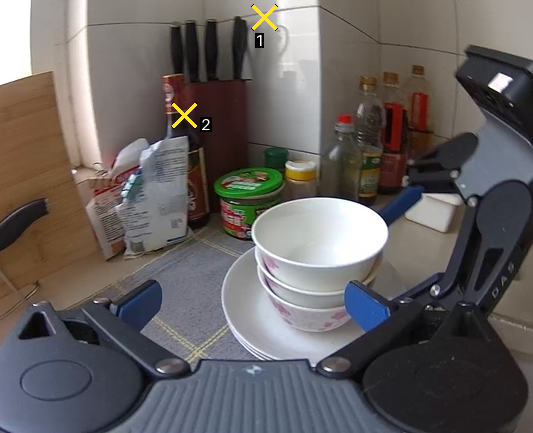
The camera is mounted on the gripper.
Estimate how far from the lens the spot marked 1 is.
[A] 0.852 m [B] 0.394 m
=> [B]
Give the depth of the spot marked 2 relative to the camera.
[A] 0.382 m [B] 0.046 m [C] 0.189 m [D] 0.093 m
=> [A]
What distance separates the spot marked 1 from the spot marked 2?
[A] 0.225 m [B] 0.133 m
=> [A]
